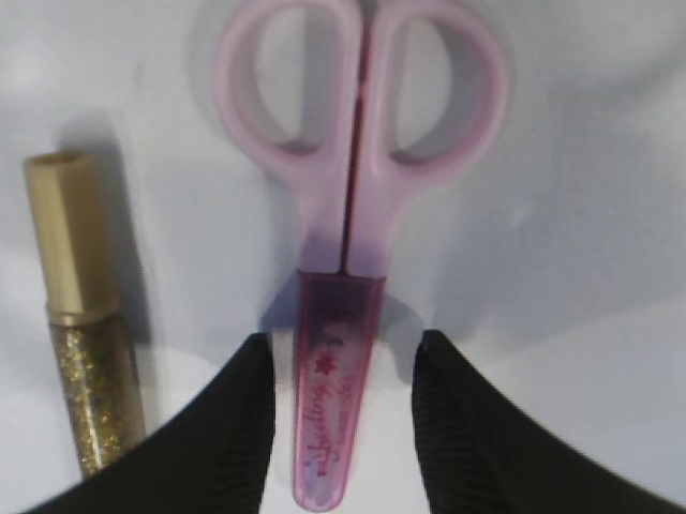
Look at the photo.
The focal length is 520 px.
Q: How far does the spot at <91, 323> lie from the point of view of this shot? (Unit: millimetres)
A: 106
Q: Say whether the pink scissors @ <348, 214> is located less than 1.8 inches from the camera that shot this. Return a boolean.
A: false
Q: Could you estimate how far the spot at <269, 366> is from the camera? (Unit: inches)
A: 4.3
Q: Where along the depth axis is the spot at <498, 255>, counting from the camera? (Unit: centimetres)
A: 11.2
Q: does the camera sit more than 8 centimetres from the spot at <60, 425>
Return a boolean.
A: true
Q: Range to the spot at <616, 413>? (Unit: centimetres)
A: 12.9
